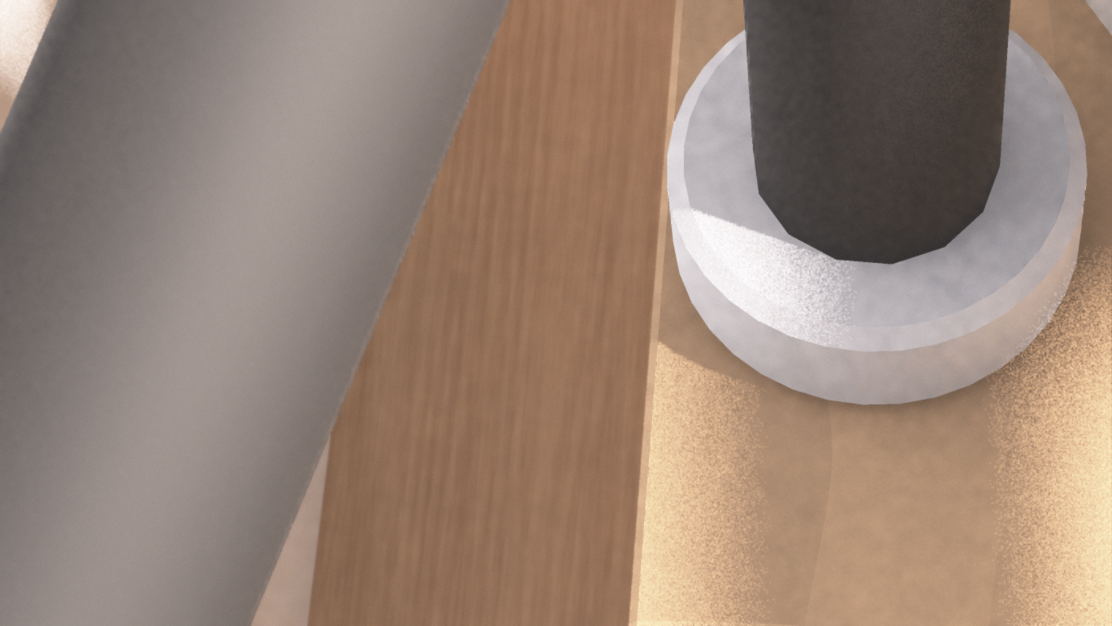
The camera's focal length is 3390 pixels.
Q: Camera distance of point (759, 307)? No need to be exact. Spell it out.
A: Seventy-six centimetres
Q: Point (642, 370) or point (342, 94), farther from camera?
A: Point (642, 370)
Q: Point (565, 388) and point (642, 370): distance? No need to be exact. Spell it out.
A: Four centimetres
